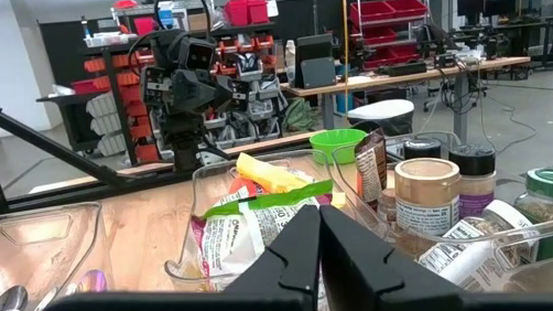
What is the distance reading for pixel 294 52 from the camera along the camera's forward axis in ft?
8.120

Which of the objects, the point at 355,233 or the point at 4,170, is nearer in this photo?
the point at 355,233

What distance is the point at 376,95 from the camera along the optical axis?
323.7 cm

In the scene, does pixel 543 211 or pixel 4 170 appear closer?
pixel 543 211

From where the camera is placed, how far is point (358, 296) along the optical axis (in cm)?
6.7

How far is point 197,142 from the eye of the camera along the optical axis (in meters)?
0.748

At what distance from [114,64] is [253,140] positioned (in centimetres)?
116.6

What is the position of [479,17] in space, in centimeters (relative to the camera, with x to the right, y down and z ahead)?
(284.4, -193.5, 491.8)

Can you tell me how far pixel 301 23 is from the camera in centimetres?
467.7

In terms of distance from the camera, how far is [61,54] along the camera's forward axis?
4.325 m

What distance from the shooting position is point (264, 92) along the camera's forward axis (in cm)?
241.4

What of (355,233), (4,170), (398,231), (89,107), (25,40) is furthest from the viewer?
(25,40)

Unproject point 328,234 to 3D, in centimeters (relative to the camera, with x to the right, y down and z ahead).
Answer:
(1.3, 1.9, 8.6)

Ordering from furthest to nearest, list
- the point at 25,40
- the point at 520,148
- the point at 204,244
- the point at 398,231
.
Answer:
1. the point at 25,40
2. the point at 520,148
3. the point at 398,231
4. the point at 204,244

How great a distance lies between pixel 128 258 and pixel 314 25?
4663 mm

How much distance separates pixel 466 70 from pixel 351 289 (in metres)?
2.927

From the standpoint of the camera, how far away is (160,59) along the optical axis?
0.613 metres

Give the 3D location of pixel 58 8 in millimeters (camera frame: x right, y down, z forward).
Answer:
(-2860, -1933, 4685)

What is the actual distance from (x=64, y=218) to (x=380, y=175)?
1.807ft

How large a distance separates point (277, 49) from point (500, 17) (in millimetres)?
4224

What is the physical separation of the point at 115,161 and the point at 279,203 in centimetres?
292.9

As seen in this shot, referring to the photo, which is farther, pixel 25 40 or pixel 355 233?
pixel 25 40

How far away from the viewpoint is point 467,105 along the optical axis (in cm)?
297.2
